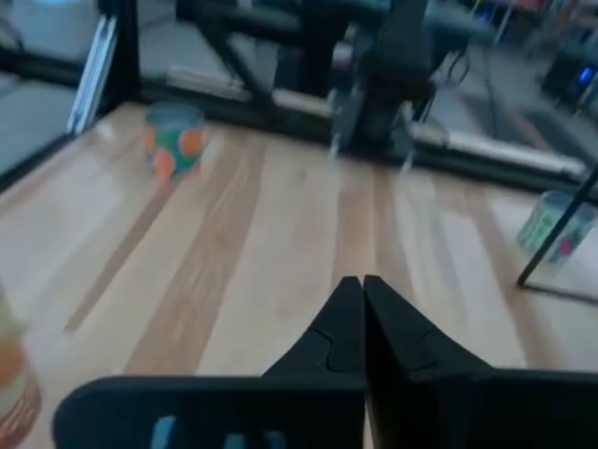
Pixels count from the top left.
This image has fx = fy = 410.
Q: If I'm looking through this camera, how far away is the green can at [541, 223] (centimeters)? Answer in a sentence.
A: Seen from the camera, the green can at [541, 223] lies at a depth of 44.3 centimeters.
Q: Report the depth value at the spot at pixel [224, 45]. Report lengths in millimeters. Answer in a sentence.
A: The camera sees the spot at pixel [224, 45] at a depth of 523 millimeters.
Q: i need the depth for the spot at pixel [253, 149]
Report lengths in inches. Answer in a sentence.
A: The spot at pixel [253, 149] sits 21.5 inches from the camera.
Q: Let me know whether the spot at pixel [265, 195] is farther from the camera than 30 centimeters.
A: yes
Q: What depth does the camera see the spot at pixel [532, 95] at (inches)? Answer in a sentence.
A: The camera is separated from the spot at pixel [532, 95] by 155.3 inches.
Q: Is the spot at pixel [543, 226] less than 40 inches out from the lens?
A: yes
